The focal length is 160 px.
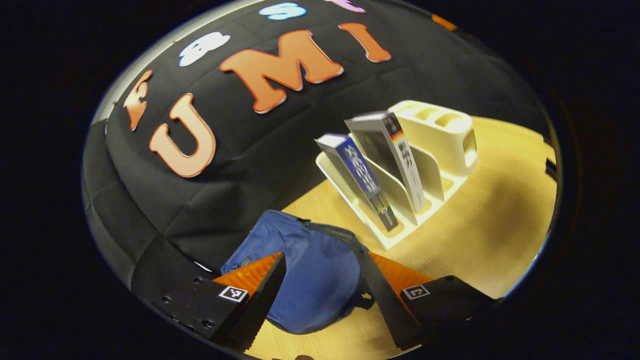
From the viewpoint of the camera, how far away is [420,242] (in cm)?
25.3

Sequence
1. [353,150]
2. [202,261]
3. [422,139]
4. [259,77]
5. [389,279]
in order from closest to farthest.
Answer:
1. [389,279]
2. [353,150]
3. [422,139]
4. [259,77]
5. [202,261]

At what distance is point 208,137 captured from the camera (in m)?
0.474

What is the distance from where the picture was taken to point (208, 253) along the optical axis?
0.617 metres

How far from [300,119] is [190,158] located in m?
0.472

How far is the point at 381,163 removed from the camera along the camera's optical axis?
341mm

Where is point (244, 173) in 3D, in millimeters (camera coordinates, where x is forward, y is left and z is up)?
(579, 295, 40)

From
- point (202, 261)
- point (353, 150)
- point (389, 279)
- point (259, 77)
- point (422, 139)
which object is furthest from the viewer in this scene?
point (202, 261)

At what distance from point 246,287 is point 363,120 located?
1.031 ft

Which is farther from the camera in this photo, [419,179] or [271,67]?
[271,67]

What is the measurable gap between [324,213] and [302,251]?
212mm

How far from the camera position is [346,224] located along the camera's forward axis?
44.0cm

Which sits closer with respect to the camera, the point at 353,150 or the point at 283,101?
the point at 353,150

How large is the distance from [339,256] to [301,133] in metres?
0.482

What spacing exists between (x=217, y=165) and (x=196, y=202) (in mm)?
231

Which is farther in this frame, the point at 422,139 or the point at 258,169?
the point at 258,169

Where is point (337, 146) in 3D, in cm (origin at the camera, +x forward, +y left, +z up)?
(22.9, -2.6, 6.1)

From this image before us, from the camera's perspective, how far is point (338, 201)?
1.825 feet

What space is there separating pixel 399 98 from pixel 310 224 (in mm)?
632

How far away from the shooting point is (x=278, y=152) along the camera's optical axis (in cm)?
57.8

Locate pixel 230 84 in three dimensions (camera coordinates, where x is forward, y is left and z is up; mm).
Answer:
(413, 325, 411)

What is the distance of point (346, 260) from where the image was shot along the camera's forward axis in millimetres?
279

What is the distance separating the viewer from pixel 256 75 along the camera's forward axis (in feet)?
1.375
